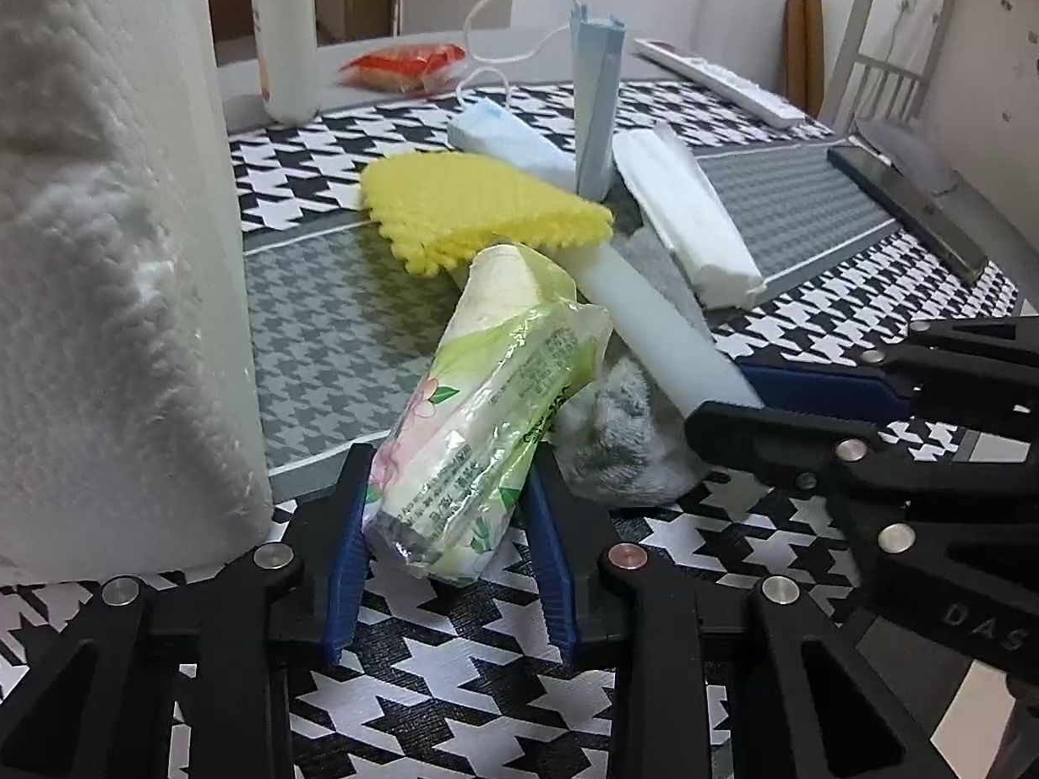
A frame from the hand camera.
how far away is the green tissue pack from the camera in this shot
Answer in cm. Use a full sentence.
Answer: The camera is separated from the green tissue pack by 10.3 centimeters.
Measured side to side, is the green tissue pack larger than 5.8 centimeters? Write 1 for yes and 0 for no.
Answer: 0
